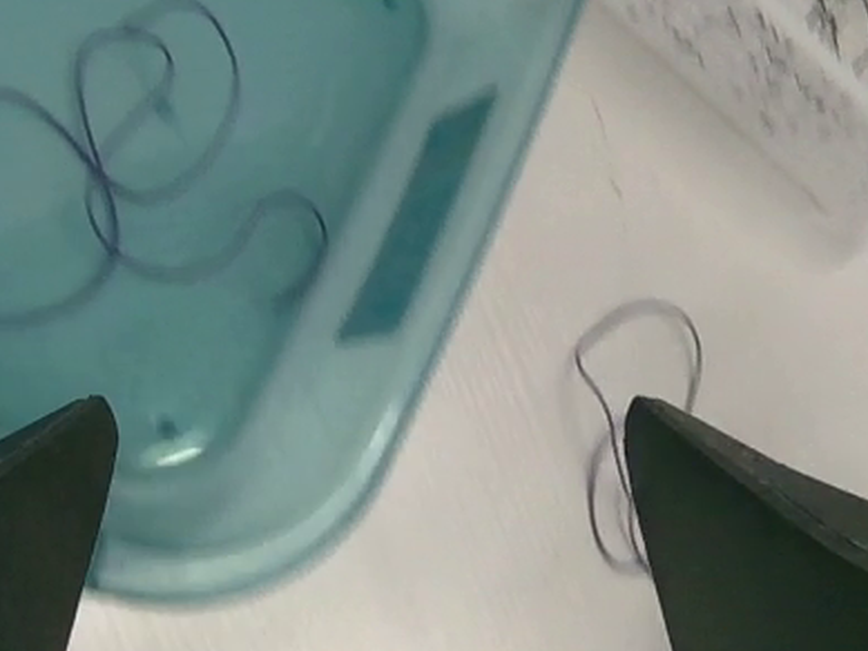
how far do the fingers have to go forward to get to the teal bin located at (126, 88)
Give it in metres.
0.230 metres
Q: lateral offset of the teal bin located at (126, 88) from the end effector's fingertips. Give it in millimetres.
Left 105 millimetres
